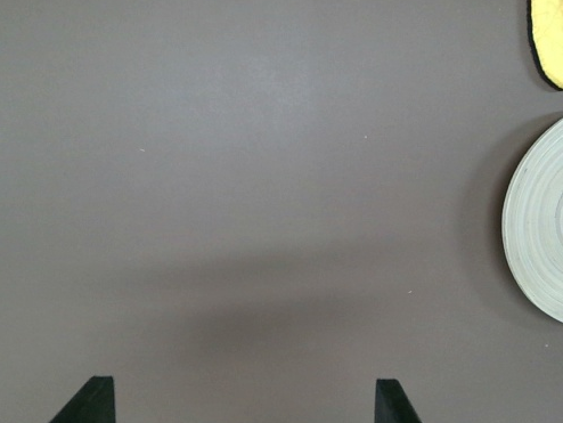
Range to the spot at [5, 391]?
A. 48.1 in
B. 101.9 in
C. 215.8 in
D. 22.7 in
D
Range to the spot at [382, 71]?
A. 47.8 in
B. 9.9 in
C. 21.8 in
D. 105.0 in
C
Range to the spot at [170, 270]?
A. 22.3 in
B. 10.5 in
A
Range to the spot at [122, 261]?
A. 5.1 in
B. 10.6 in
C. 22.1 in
C
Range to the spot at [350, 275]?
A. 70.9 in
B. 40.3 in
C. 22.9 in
C
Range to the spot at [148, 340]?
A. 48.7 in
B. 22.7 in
B
